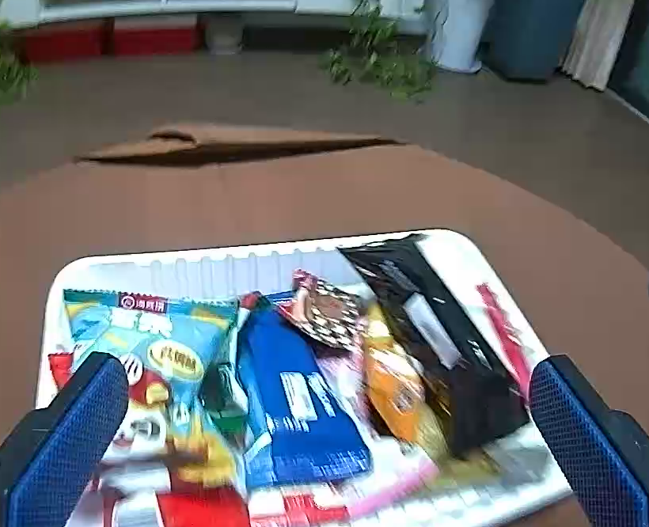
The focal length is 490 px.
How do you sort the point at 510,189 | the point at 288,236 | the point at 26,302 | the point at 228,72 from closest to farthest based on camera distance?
the point at 26,302, the point at 288,236, the point at 510,189, the point at 228,72

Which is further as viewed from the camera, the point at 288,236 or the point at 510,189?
the point at 510,189

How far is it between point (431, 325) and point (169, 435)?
0.420 feet

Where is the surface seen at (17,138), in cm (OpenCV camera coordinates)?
(-86.9, -33.2, 115.8)

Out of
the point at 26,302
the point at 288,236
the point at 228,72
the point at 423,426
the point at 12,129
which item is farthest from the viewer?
the point at 228,72

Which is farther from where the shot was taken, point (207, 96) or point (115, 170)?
point (207, 96)

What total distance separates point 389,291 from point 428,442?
0.08 meters

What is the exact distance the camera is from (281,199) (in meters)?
0.37

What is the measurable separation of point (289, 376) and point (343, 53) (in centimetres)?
172.7

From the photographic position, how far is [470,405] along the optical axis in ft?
0.67

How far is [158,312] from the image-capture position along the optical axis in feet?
0.67

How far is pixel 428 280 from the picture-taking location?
247 millimetres

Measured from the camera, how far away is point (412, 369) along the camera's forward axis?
0.22 m

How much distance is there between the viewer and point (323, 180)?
39.5 centimetres

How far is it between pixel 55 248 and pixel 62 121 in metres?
1.18

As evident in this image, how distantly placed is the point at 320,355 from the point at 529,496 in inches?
4.69

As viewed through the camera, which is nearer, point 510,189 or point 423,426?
point 423,426

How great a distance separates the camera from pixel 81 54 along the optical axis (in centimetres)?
152.3

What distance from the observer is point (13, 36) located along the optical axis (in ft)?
4.46

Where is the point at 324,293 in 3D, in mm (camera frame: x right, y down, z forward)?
(0, 15, 257)

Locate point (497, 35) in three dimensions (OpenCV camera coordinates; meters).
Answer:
(0.747, -0.966, 1.850)

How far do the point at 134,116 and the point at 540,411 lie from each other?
1406 mm

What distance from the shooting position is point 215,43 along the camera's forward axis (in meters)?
1.66
